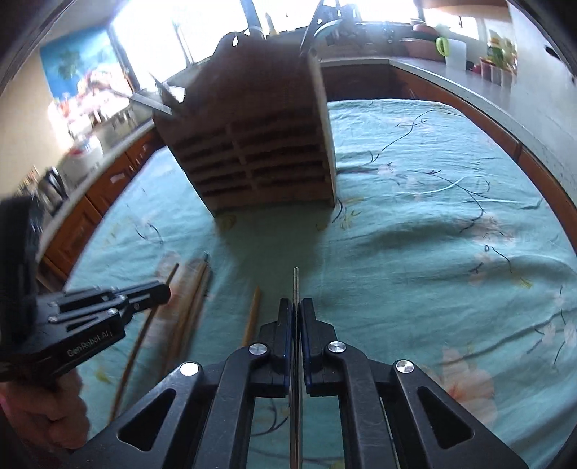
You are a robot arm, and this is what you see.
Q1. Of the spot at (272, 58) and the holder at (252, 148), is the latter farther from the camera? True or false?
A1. True.

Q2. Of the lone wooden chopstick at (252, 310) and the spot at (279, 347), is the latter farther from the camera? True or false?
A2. False.

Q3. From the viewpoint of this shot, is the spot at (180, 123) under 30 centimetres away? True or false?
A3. True.

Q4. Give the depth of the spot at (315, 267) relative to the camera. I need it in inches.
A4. Approximately 6.1 inches.

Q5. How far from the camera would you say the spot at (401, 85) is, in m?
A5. Approximately 0.633 metres.

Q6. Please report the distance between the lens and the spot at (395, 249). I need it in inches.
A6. Approximately 5.7 inches.

